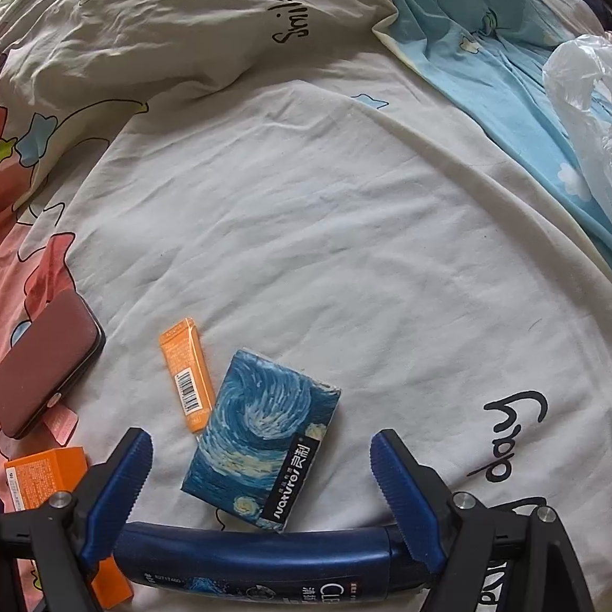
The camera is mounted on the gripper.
In a horizontally flipped, selfie-style version of this photo, is the slim orange squeeze tube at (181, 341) on the right or left?
a: right b: left

a: right

Suppose a camera move to centre the slim orange squeeze tube is too small. Which side of centre will the slim orange squeeze tube still be on, left or right?
a: left b: right

a: left

In pixel coordinates where y counts downward from the top row, which of the slim orange squeeze tube or the blue starry packet at (263, 433) has the larger y value?
a: the slim orange squeeze tube b: the blue starry packet

b: the blue starry packet

